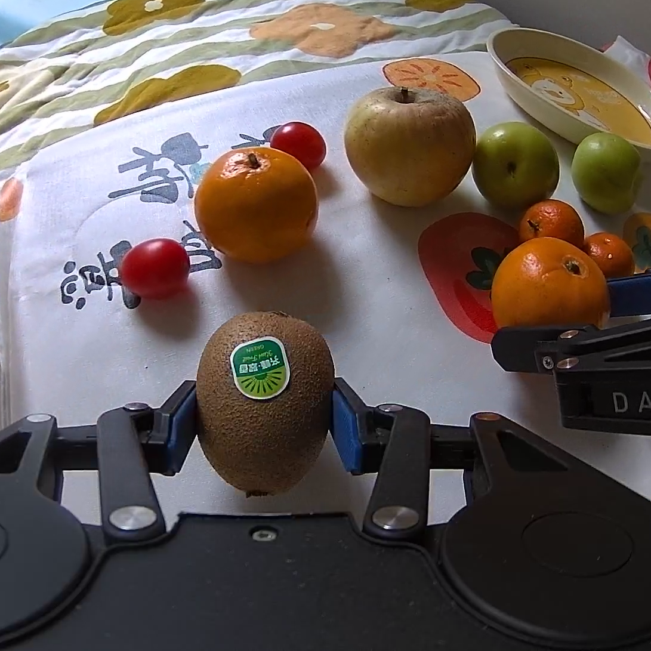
**Question:** Switching this landscape shot to portrait by rotating it 90 degrees to the right, is the brown kiwi above or below the yellowish apple?
**Answer:** above

**Question:** If the brown kiwi were spun around to face directly toward the yellowish apple, which side of the picture would it be facing, right or left?
**Answer:** right

**Question:** If this photo were flipped upside down, would the brown kiwi appear above the yellowish apple?
**Answer:** yes

**Question:** Pulling a blind down over this picture from the top, which disappears first: the yellowish apple or the brown kiwi?
**Answer:** the yellowish apple

**Question:** If a depth cutoff kept only the closer of the yellowish apple and the brown kiwi, would the yellowish apple be kept?
**Answer:** no

